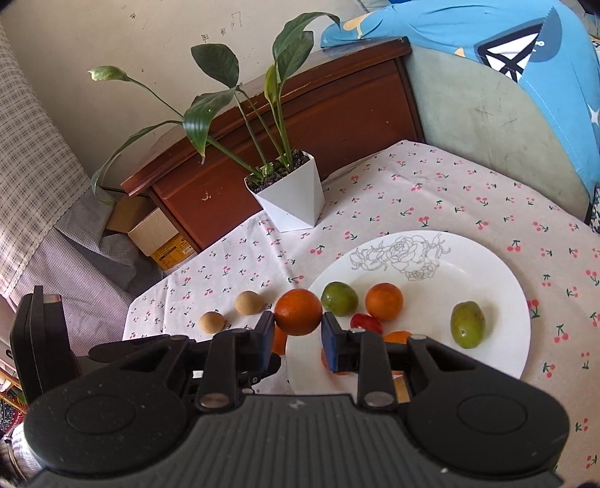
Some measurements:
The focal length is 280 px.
1. Find the true width of the orange at (299, 311). Give it in inches. Reply in plain English.
To fit around the orange at (299, 311), the fingers should spread 1 inch.
2. Could you figure out which of the green fruit at (467, 322) and the white plate is farther away? Reply in plain English.
Comparing the green fruit at (467, 322) with the white plate, the object at greater depth is the white plate.
3. From where the camera stands, is the orange at (299, 311) or the white plant pot closer? Reply in plain English.
The orange at (299, 311) and the white plant pot differ in depth, and the closer of them is the orange.
